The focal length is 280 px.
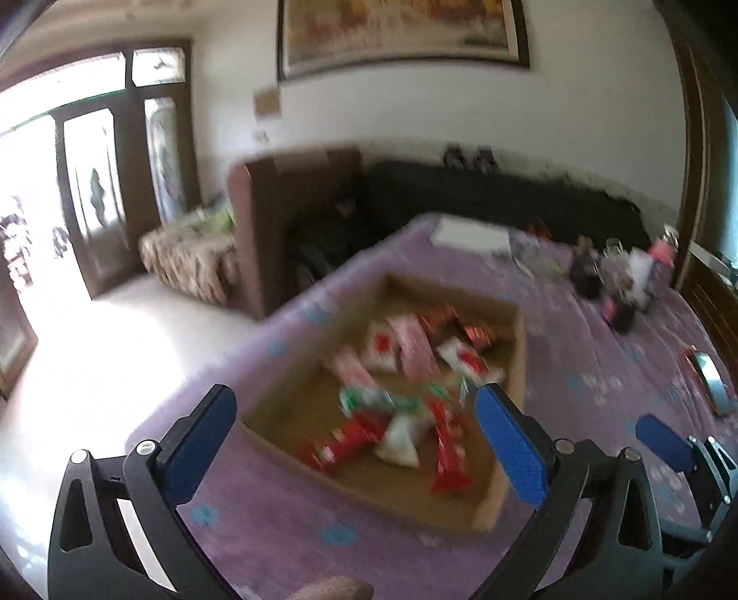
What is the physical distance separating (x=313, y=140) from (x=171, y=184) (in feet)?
5.62

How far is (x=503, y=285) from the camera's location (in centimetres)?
45.7

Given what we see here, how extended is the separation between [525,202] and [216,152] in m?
2.87

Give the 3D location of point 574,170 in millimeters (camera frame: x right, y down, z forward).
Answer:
(1316, -795, 1181)

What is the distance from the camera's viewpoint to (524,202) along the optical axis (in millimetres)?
1279

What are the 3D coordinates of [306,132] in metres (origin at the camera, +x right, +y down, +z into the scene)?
(-0.384, -1.352, 1.950)

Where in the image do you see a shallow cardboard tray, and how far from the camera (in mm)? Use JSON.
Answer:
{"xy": [519, 351], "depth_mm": 281}

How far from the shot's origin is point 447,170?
4.795 feet

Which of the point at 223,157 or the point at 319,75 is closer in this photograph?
the point at 319,75

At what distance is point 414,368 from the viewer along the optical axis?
0.944 ft

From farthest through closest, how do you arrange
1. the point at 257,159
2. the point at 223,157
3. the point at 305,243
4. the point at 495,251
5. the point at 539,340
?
the point at 223,157 → the point at 305,243 → the point at 257,159 → the point at 495,251 → the point at 539,340

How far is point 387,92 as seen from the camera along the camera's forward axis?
1515mm

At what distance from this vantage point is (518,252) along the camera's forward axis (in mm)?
572

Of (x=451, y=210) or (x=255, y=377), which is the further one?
(x=451, y=210)

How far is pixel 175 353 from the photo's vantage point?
1.35 m

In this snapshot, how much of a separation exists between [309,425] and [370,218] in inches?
62.56

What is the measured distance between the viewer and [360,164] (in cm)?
181.7

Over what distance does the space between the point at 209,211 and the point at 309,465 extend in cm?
257.0
